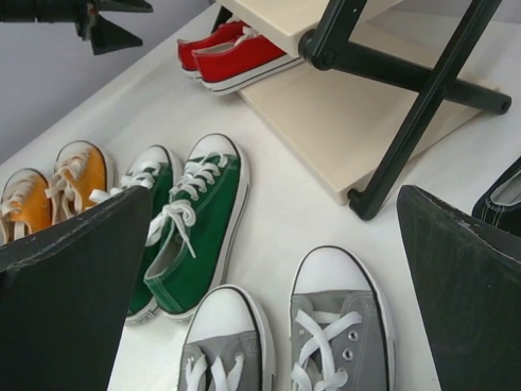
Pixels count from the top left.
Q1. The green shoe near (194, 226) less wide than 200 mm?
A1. Yes

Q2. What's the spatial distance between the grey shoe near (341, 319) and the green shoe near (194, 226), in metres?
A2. approx 0.189 m

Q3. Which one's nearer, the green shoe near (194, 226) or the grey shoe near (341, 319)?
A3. The grey shoe is closer to the camera.

